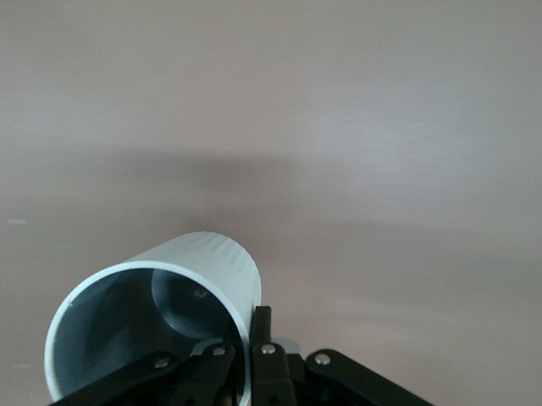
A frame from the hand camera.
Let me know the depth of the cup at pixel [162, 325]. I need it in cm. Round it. 20
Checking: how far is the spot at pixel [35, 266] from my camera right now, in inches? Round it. 15
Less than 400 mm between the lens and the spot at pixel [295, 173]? Yes
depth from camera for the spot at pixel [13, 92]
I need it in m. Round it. 0.35
